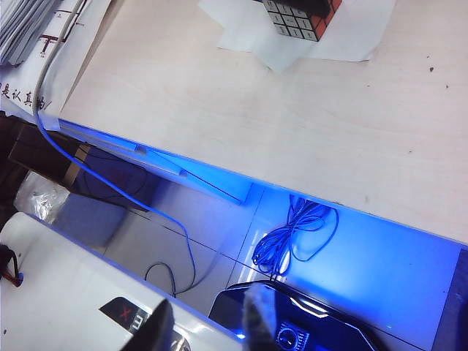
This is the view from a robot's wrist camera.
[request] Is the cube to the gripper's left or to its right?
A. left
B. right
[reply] B
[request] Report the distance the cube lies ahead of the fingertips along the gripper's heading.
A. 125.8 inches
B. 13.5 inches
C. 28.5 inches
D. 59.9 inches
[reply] B
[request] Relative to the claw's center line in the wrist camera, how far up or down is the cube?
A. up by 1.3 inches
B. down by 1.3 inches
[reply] A
